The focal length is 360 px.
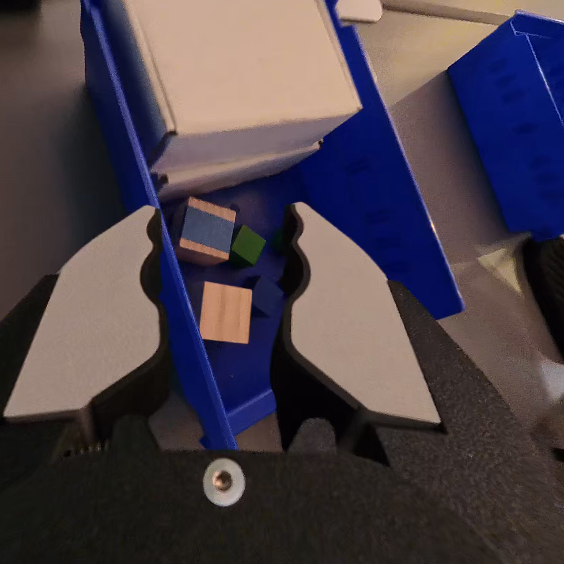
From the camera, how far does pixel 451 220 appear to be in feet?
1.631

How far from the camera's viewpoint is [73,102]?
0.239 m

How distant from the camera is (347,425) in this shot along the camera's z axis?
0.071 meters

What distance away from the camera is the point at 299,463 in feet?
0.186

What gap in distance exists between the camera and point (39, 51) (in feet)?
0.742

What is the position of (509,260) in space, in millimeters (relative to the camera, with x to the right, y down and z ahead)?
(310, -39, 557)

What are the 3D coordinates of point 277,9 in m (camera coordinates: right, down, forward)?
(-0.003, -0.186, 0.221)

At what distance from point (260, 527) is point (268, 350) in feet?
0.876

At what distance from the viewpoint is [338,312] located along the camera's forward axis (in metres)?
0.087

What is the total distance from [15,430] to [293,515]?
0.045 meters

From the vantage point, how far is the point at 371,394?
2.83 inches

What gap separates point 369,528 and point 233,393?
244mm

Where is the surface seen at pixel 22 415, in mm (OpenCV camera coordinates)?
(-45, 22, 58)

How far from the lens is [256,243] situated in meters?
0.290

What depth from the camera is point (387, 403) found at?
7.1 cm
